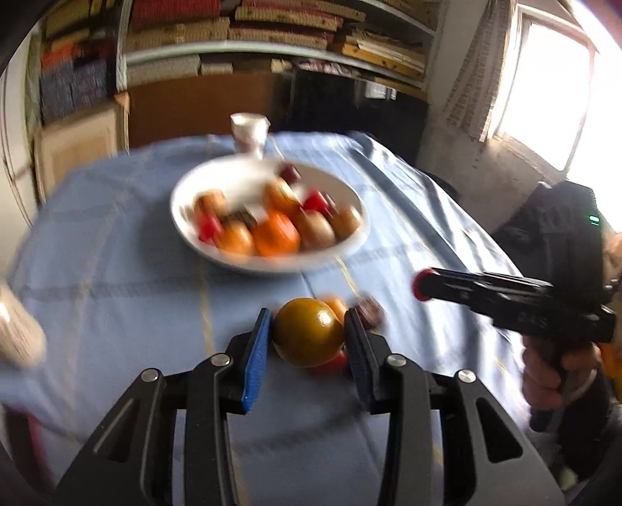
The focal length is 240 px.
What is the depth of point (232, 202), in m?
0.33
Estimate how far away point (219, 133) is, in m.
1.09
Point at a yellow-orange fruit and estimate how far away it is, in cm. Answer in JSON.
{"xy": [306, 332], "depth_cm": 11.0}
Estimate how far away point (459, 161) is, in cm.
128.5
